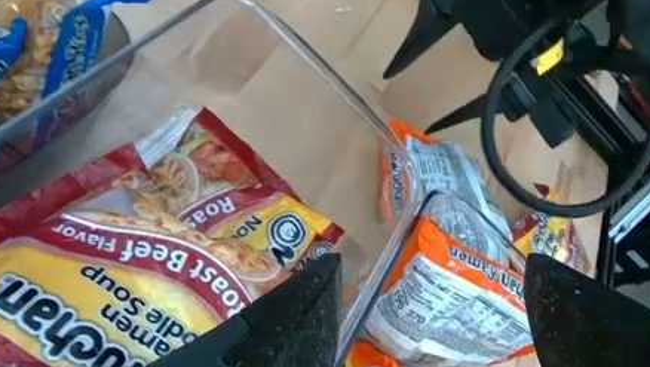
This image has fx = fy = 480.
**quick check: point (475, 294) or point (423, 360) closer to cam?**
The nearer one is point (475, 294).

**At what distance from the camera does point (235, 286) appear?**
It's roughly 22.1 cm from the lens.

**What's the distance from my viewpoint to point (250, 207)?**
Roughly 27.8 cm.

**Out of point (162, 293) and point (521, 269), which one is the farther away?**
I think point (521, 269).

